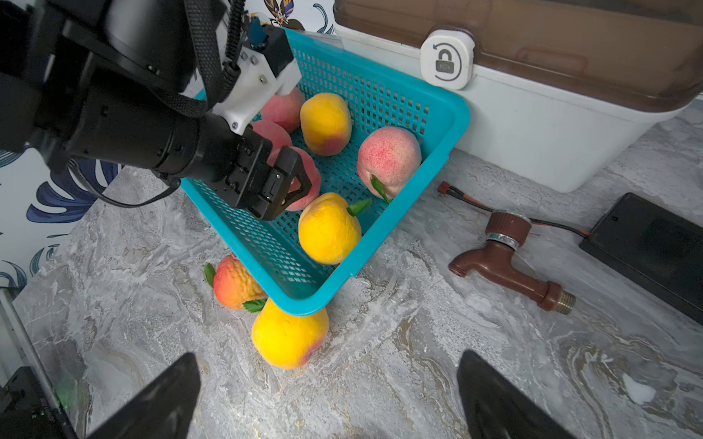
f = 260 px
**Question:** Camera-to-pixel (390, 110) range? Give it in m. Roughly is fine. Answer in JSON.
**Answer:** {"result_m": 0.34}

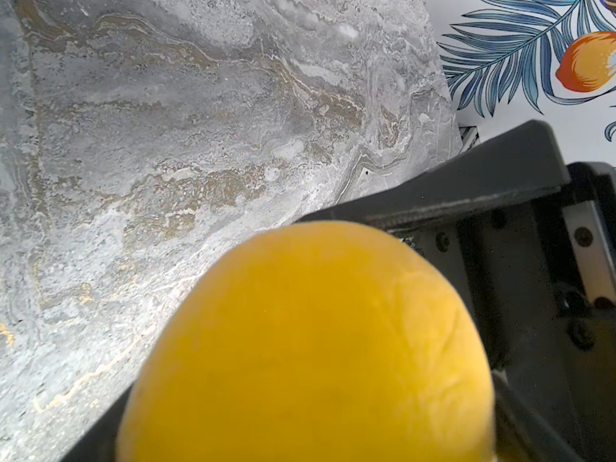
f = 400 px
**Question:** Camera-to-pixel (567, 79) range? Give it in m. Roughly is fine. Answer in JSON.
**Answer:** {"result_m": 0.54}

